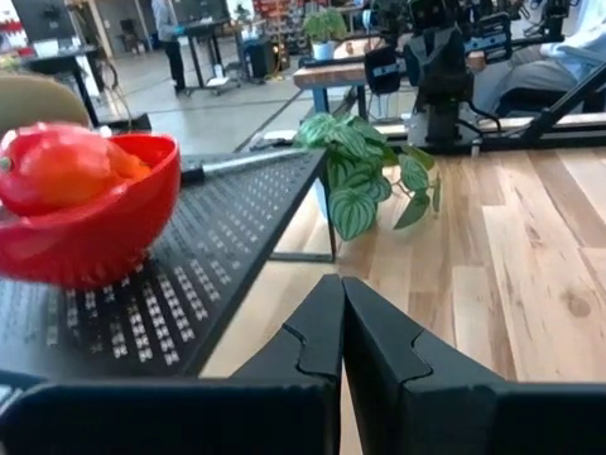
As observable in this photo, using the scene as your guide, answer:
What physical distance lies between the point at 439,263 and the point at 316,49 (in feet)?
6.075

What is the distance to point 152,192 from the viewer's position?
23.8 centimetres

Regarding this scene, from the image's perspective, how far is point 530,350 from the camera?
339 millimetres

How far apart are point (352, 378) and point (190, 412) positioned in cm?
6.2

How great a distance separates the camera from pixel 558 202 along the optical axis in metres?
0.536

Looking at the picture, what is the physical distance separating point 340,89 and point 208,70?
188.10 inches

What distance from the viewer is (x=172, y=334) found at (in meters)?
0.222

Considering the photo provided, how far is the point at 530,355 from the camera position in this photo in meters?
0.334

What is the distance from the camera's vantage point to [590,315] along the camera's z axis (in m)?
0.362

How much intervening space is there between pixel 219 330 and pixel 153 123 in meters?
5.404

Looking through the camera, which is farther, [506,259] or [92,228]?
[506,259]

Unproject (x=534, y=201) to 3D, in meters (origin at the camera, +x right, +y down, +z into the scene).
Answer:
(0.314, -0.035, 0.549)

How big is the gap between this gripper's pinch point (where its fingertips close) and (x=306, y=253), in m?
0.411

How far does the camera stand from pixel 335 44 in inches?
81.54

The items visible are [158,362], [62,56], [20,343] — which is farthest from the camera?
[62,56]

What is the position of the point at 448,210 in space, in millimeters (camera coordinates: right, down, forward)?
(202, -24, 565)

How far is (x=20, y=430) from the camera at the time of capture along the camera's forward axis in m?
0.036

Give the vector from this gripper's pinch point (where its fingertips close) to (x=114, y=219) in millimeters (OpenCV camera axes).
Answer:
(-110, -24, 106)

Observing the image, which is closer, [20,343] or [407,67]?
[20,343]

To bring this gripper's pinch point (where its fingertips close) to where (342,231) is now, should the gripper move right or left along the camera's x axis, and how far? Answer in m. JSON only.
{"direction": "right", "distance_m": 0.034}

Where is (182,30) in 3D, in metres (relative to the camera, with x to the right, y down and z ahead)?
(-1.592, -2.594, 5.407)

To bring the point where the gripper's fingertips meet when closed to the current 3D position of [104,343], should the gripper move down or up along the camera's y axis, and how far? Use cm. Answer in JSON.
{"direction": "down", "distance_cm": 4.4}

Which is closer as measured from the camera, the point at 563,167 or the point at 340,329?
the point at 340,329

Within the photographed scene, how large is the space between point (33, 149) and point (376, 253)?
37.9cm

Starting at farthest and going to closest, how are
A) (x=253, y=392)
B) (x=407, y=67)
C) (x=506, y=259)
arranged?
(x=407, y=67) > (x=506, y=259) > (x=253, y=392)

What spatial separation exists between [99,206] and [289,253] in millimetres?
338

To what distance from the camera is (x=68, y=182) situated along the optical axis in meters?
0.203
